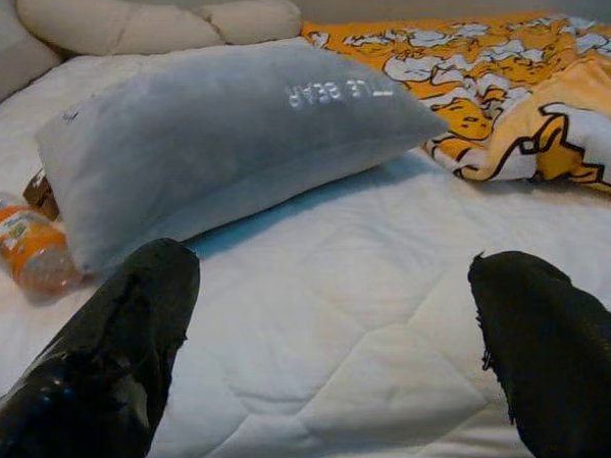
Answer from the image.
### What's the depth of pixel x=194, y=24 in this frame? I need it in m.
Roughly 1.110 metres

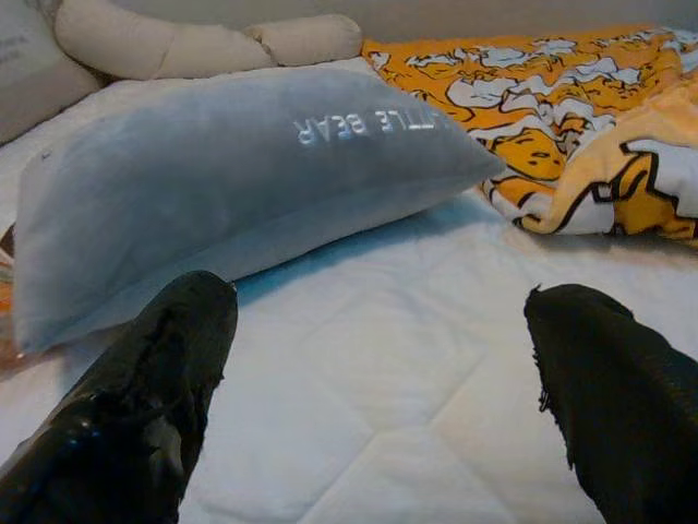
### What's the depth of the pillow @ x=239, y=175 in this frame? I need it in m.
Roughly 0.313 metres

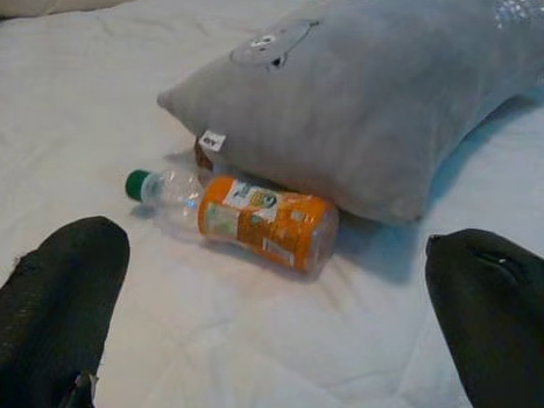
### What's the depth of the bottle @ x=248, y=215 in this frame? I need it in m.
Roughly 0.354 metres

